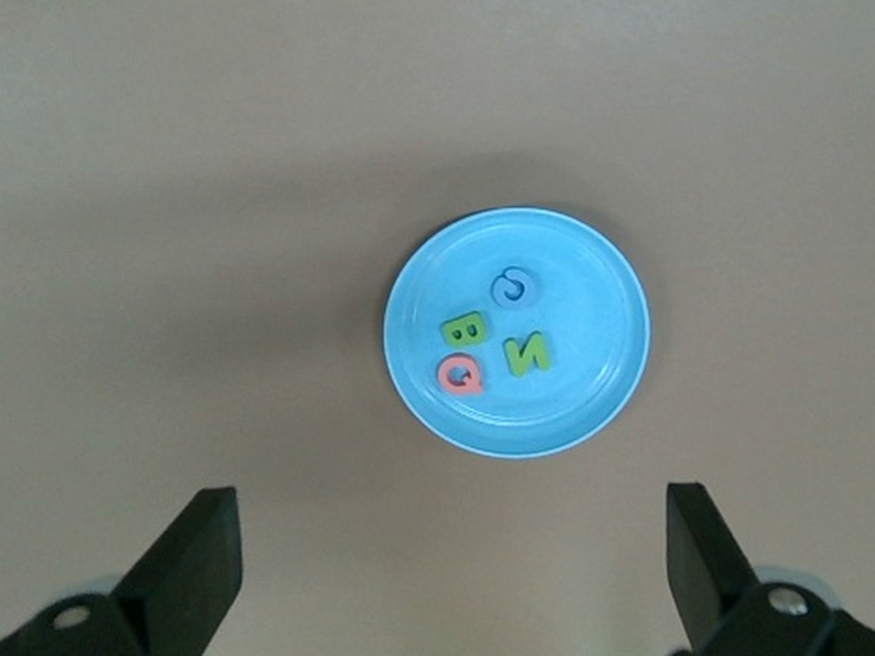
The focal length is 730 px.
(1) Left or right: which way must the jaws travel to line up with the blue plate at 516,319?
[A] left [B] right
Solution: [B]
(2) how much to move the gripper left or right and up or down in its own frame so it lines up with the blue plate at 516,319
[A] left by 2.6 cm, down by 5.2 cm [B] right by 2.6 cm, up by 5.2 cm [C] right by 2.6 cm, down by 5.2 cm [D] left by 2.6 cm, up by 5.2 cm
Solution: [C]
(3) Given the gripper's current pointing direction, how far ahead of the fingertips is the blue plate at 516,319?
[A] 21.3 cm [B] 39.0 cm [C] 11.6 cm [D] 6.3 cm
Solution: [B]
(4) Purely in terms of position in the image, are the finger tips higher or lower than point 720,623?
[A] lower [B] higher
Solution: [B]
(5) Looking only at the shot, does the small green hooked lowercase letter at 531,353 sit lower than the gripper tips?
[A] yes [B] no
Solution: [B]
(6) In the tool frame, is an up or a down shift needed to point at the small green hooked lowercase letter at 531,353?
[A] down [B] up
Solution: [A]
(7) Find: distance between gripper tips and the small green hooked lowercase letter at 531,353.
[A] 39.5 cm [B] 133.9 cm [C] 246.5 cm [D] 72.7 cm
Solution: [A]
